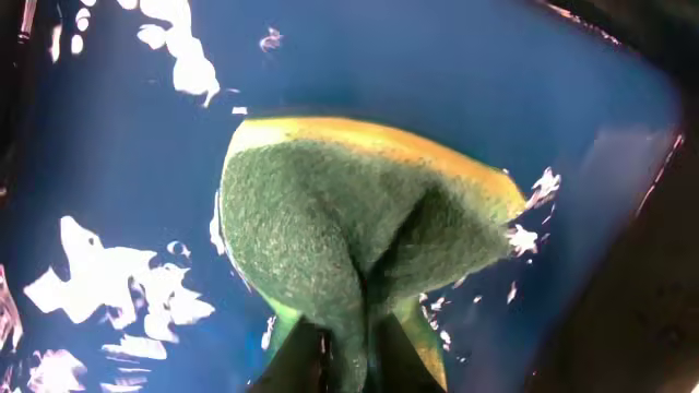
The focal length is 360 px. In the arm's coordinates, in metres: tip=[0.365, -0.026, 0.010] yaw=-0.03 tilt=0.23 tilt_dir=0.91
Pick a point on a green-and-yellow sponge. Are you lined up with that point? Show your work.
Green-and-yellow sponge: pixel (327, 218)
Going straight down, the gripper lands at: (346, 322)
Error right in the image ~ -0.005 m
Error up in the image ~ 0.031 m
Image right, in the arm's axes = (cos(yaw), sin(yaw)) = (cos(-0.03), sin(-0.03)) = (1.000, -0.030)
Image up, in the arm's axes = (-sin(yaw), cos(yaw)) = (0.030, 1.000)
Move = error right * image right + error up * image up = -0.005 * (1.000, -0.030) + 0.031 * (0.030, 1.000) = (-0.004, 0.031) m
New position = tip + move = (0.365, -0.026) + (-0.004, 0.031) = (0.361, 0.005) m
Length of the move = sqrt((-0.004)**2 + 0.031**2) = 0.031 m
Lined up (within 0.02 m)? 0.031 >= 0.02, so no
